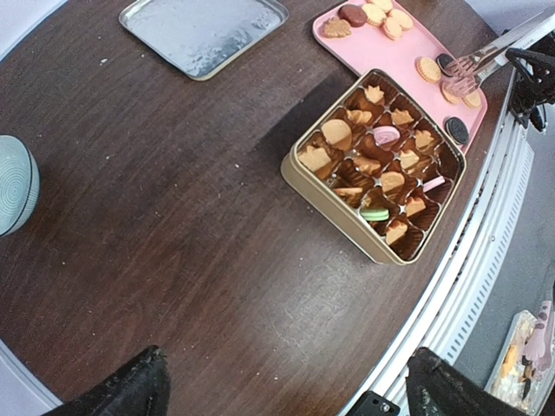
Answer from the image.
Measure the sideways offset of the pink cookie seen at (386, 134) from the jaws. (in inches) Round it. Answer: 5 in to the right.
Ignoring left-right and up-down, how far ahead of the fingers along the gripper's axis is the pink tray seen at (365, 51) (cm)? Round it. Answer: 39 cm.
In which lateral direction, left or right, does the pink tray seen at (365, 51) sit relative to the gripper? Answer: Right.
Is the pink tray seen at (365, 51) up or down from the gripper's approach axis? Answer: Up.
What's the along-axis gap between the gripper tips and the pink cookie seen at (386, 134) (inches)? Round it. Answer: 11 in.
